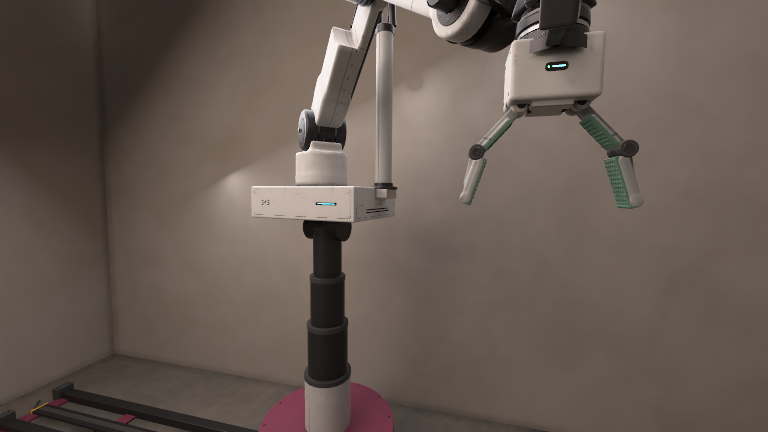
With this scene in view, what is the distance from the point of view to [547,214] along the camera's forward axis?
1.325 meters

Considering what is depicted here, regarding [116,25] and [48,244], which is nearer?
[48,244]

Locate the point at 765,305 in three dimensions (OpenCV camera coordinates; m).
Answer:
(1.461, 0.343, 1.161)

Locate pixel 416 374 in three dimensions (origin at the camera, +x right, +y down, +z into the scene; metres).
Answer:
(0.163, 0.793, 1.518)

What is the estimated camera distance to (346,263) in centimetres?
157.1

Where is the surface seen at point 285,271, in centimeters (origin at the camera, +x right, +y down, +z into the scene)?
(-54.0, 30.4, 166.1)

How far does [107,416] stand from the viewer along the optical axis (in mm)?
1451

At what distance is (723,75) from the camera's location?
45.16 inches

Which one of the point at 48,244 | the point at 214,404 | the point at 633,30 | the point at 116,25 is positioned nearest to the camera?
the point at 633,30

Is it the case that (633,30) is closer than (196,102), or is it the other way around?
(633,30)

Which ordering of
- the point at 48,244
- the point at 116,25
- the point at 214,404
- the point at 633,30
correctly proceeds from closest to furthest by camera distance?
the point at 633,30
the point at 214,404
the point at 48,244
the point at 116,25

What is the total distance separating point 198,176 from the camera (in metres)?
1.760

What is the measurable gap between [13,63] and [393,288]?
222.5 cm

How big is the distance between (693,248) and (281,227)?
184.3 centimetres

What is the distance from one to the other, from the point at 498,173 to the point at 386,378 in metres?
1.159

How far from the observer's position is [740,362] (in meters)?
1.192

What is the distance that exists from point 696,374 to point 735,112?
1.039 metres

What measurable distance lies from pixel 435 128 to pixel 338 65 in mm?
742

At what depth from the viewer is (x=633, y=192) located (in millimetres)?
276

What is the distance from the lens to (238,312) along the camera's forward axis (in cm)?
175.4

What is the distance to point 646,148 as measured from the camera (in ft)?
4.007

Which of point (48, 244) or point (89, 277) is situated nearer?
point (48, 244)

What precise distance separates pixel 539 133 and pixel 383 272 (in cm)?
95.5
